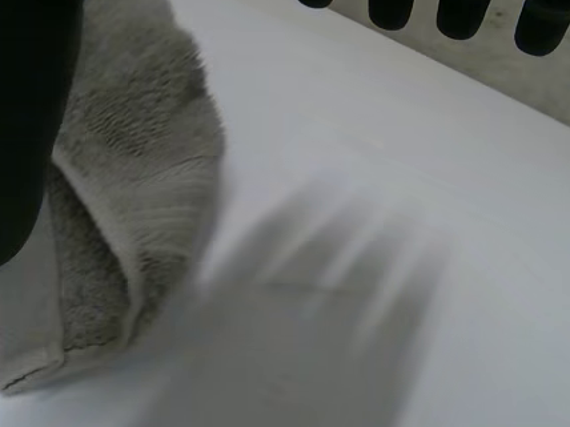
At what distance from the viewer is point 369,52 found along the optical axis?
573 millimetres

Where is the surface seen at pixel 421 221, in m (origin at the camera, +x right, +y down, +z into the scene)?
(0.080, 0.005, 0.308)

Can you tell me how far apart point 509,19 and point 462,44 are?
5.8 cm

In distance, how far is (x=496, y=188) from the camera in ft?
1.253

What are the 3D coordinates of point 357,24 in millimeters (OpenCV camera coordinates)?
(93, -242, 668)

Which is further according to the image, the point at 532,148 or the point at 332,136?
the point at 532,148

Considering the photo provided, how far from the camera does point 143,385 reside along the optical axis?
17.3 centimetres

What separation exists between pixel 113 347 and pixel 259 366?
0.168ft

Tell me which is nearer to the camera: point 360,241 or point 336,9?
point 360,241

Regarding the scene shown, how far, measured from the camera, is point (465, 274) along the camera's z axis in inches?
10.95

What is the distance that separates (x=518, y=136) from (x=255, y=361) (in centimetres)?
41.6

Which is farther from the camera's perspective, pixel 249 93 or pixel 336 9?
pixel 336 9

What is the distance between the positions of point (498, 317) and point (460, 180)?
13.9 cm

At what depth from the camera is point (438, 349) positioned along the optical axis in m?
0.227

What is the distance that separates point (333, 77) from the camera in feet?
1.512

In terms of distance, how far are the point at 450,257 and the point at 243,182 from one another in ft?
0.396

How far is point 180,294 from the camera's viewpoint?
207 mm

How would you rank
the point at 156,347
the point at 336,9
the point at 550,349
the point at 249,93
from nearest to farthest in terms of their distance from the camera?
the point at 156,347, the point at 550,349, the point at 249,93, the point at 336,9

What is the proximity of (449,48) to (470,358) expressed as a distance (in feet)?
1.668

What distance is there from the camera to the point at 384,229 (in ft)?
0.947

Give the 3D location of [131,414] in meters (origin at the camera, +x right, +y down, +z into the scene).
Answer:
(-0.048, 0.063, 0.164)

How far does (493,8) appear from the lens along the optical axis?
1.972 ft

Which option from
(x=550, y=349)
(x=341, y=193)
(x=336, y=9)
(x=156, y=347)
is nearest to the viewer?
(x=156, y=347)
